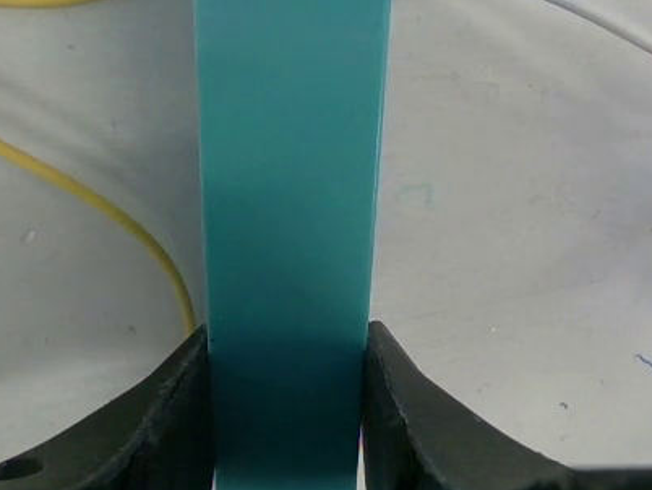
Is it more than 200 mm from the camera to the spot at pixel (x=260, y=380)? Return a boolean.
false
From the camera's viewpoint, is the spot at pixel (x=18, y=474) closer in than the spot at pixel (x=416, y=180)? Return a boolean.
true
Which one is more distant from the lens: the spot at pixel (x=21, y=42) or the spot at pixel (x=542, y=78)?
the spot at pixel (x=542, y=78)
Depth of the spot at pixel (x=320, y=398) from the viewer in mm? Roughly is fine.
approximately 127 mm
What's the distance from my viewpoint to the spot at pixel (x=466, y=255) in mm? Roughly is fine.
approximately 200 mm
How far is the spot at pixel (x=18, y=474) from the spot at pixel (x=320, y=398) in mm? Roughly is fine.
approximately 67 mm
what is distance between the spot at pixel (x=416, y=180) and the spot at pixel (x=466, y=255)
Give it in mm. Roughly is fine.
approximately 34 mm
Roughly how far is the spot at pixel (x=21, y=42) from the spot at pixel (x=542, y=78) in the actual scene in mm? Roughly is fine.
approximately 138 mm
